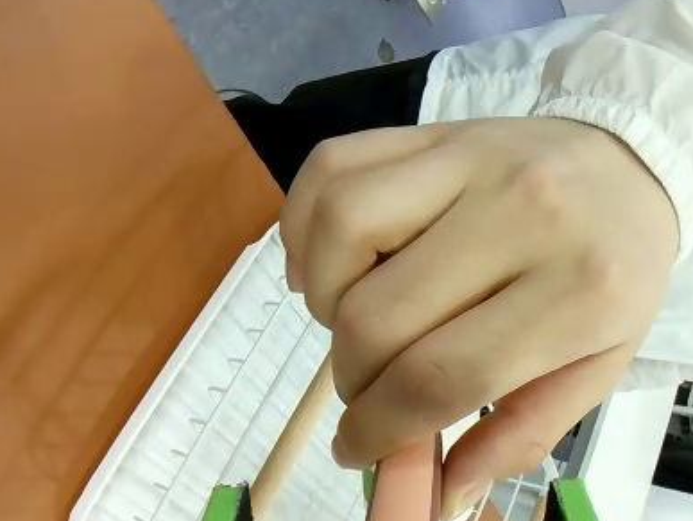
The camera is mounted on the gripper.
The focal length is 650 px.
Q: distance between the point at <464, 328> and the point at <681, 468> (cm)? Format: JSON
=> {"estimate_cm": 373.0}
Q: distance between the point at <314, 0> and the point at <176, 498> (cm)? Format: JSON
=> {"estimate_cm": 144.6}
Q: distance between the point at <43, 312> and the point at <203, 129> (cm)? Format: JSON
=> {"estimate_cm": 17.4}
